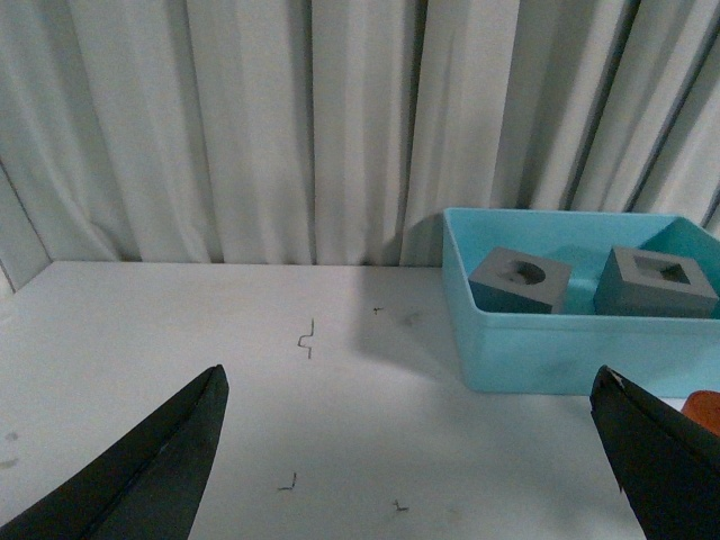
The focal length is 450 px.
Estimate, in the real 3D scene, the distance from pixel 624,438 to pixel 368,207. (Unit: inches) Approximately 20.9 in.
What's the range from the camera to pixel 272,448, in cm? I'd estimate 39.2 cm.
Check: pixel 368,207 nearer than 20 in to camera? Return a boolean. false
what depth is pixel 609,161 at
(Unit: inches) 22.2 in, roughly.
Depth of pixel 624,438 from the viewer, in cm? I'd estimate 8.8 cm.
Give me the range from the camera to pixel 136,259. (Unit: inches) Approximately 26.1 in.
